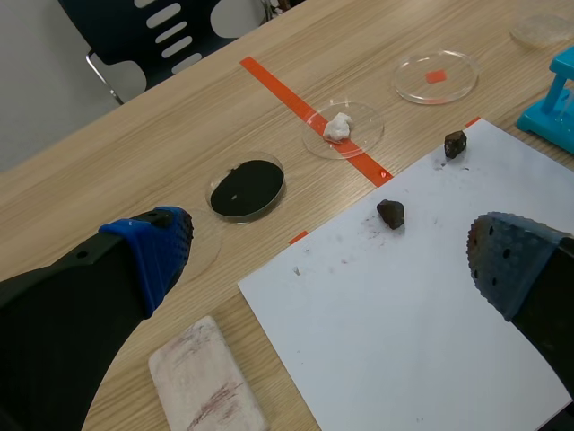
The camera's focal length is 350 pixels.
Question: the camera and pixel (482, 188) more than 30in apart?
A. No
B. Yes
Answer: A

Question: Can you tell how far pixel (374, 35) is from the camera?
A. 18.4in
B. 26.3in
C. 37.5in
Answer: A

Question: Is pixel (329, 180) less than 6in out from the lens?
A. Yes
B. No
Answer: B

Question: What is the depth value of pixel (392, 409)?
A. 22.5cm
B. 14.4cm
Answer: A

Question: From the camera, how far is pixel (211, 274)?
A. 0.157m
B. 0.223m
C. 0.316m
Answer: C

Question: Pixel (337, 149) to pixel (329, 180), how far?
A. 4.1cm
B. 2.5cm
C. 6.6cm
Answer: A

